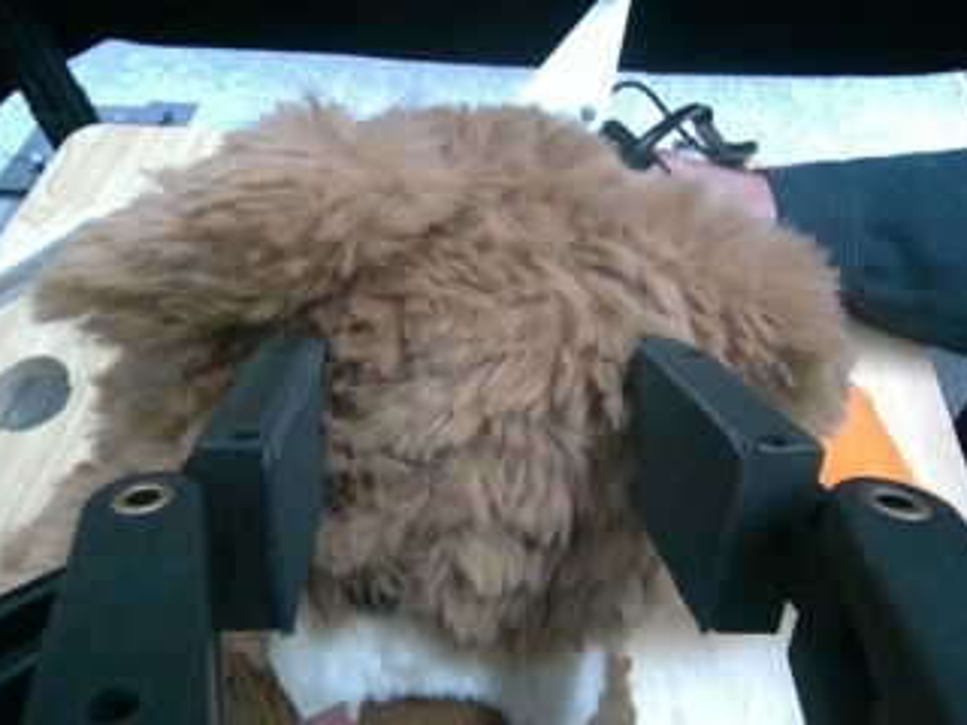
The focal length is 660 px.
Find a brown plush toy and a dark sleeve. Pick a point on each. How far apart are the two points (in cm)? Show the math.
Brown plush toy: pixel (451, 234), depth ≈ 10.4 cm
Dark sleeve: pixel (932, 225), depth ≈ 32.9 cm
Offset in the image plane ≈ 26.0 cm
Depth offset = 32.9 - 10.4 = 22.5 cm
Distance = sqrt(offset in the image plane^2 + depth offset^2) = sqrt(26.0^2 + 22.5^2) = 34.4 cm
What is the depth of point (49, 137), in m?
1.42
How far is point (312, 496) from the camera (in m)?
0.09
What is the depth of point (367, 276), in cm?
10.1
